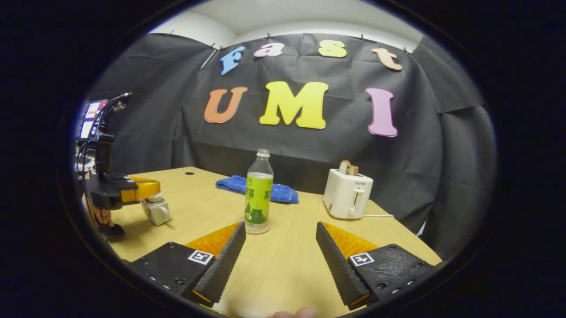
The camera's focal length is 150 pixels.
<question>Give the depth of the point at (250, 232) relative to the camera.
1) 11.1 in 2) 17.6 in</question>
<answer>1)</answer>
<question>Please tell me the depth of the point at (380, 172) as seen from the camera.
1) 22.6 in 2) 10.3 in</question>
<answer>1)</answer>
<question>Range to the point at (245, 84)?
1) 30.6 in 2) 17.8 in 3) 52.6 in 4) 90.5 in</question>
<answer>1)</answer>
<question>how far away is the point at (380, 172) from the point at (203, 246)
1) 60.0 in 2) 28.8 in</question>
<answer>2)</answer>
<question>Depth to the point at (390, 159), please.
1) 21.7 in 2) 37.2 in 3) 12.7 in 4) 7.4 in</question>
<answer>1)</answer>
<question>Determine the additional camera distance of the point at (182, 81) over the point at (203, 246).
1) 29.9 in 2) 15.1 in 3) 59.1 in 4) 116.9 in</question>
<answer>1)</answer>
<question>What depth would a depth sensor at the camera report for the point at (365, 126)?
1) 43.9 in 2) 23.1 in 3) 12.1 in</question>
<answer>2)</answer>
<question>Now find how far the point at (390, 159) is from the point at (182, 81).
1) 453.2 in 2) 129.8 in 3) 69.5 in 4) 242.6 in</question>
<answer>3)</answer>
